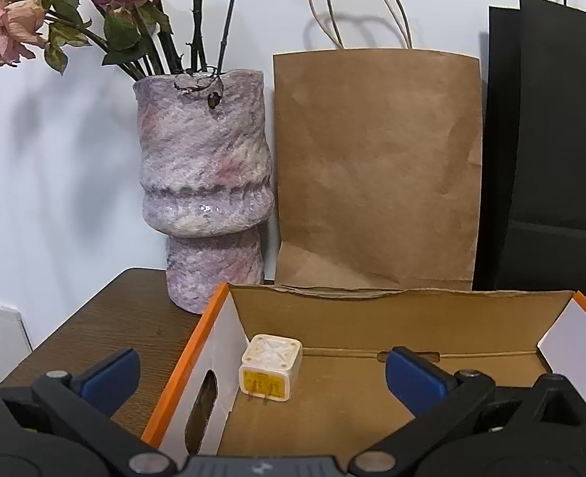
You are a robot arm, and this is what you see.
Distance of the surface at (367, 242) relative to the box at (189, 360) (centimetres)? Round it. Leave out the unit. 22
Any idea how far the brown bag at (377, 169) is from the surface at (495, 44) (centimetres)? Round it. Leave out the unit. 18
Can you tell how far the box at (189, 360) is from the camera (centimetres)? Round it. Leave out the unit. 22
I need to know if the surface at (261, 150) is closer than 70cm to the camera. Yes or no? Yes.
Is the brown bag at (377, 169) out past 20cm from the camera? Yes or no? Yes.
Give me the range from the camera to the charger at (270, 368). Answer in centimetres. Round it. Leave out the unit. 27
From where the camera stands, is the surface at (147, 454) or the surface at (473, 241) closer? surface at (147, 454)
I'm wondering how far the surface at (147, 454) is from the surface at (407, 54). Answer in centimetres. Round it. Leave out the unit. 36
